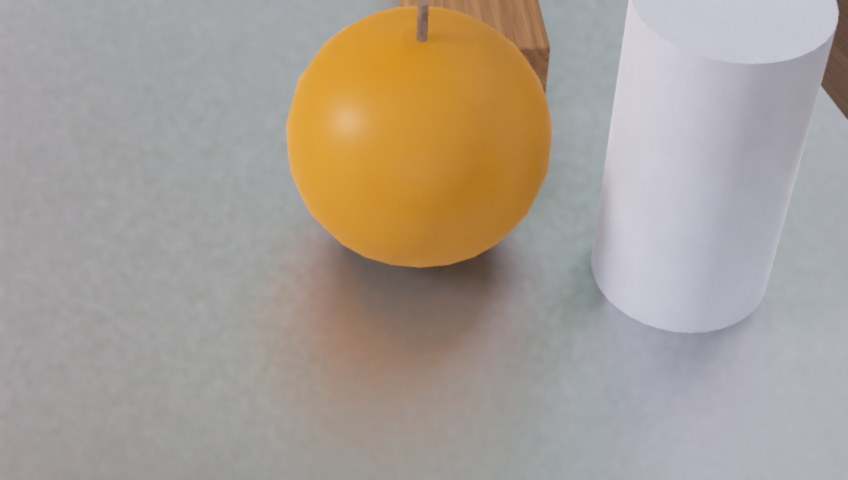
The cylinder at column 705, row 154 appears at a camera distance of 31.9 centimeters.
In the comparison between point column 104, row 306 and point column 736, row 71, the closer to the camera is point column 736, row 71.
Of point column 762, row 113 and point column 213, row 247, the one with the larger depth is point column 213, row 247.
